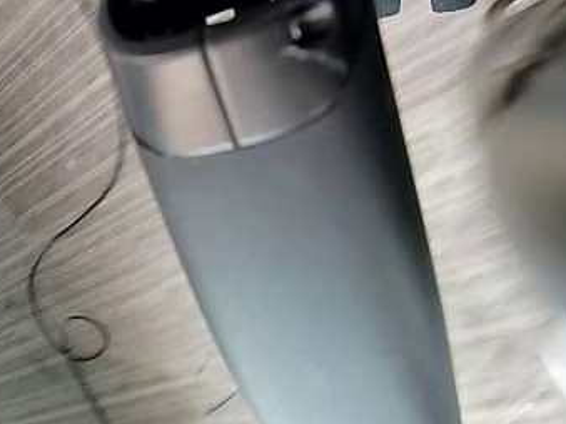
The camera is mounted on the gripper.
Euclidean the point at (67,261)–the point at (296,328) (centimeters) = 82.9
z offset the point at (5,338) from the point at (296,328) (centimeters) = 82.1
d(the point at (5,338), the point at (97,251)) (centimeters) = 27.6
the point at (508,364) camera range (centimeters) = 71.9
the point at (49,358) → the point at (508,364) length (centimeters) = 72.2
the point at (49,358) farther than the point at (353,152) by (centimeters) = 82.3
